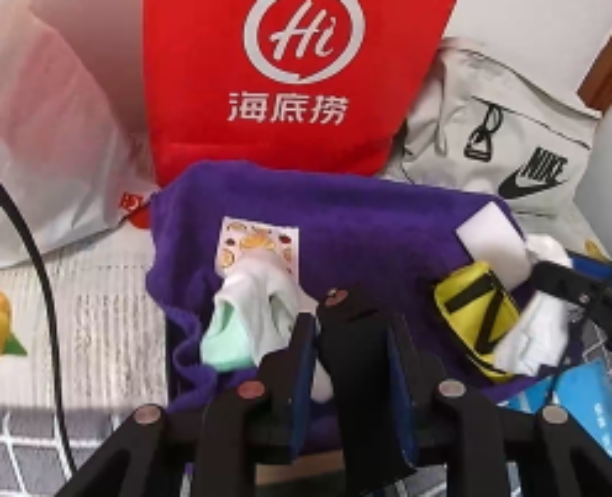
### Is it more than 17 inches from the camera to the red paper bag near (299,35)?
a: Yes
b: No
b

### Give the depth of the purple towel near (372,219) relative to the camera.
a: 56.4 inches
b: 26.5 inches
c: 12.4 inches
c

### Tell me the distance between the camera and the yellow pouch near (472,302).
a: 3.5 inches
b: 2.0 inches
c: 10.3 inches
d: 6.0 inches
c

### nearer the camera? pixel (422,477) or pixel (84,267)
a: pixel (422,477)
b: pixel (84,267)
a

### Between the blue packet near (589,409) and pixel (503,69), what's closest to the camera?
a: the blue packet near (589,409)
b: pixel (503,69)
a

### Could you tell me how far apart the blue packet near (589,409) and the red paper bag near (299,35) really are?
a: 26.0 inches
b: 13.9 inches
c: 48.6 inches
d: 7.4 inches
b

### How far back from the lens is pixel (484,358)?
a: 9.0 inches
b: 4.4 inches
a

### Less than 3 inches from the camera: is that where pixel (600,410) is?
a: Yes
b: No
b

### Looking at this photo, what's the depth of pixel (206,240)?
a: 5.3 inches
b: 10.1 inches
b

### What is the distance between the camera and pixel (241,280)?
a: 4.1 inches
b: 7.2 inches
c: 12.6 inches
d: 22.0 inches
b

